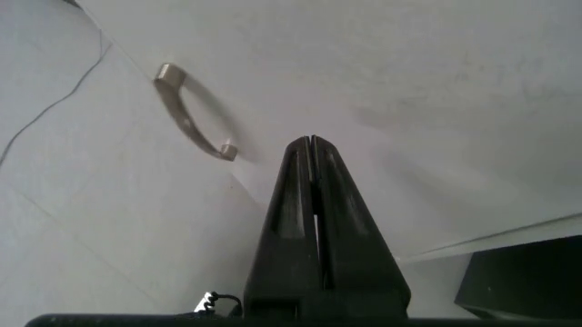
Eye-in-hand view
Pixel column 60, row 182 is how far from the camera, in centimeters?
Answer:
around 108.8 cm
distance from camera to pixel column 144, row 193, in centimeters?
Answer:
around 102.5 cm
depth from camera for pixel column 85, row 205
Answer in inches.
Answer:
around 41.1 in
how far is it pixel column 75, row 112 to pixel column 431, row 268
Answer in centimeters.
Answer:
around 138.1 cm
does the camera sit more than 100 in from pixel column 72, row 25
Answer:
no
